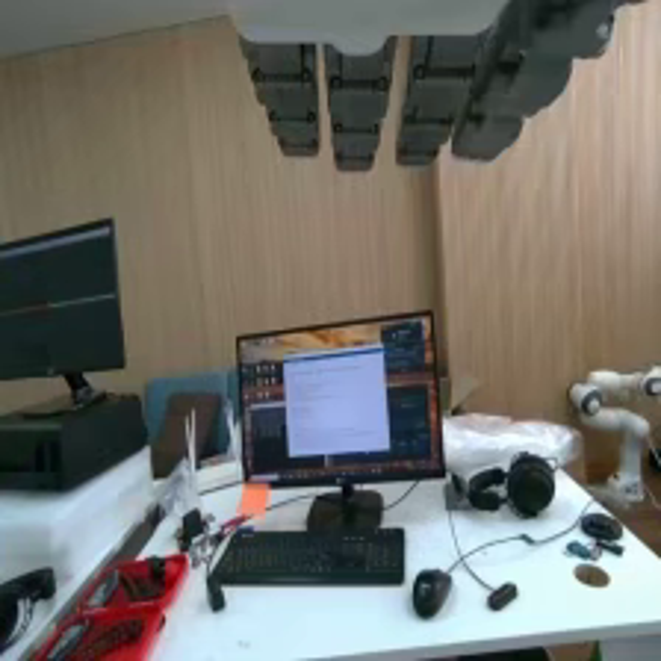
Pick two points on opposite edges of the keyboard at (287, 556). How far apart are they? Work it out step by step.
Actual span ~ 42.7 cm
Edges: (222, 556), (402, 556)
Span in the image = 402 - 222 = 180 px
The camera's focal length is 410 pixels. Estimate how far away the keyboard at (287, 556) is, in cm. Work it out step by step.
Depth = focal length * actual span / span in the image = 410 * 42.7 / 180 = 97.3 cm
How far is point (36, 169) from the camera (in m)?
2.654
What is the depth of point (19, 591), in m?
0.877
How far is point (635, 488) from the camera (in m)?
2.343
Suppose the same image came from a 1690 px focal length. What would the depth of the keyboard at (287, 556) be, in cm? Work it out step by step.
Depth = focal length * actual span / span in the image = 1690 * 42.7 / 180 = 400.9 cm
